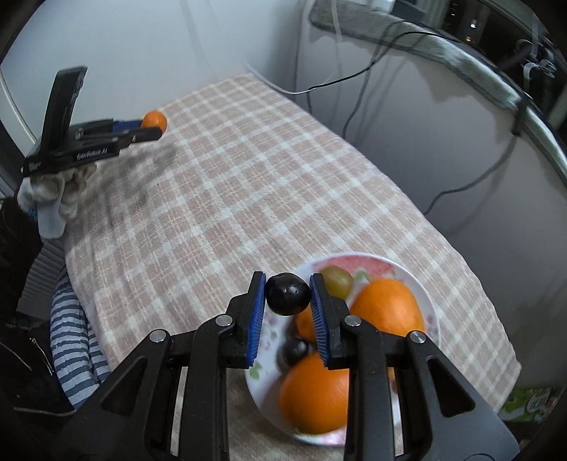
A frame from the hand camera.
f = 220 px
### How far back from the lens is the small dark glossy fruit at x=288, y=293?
11.1 cm.

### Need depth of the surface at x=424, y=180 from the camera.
36.7 cm.

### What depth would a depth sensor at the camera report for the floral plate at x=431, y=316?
16.0 cm.

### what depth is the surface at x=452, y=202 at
33.0 cm.

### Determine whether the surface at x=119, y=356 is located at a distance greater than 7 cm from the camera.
Yes.

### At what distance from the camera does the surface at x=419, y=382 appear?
4.3 cm.

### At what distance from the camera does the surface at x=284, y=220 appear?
23.7 cm.

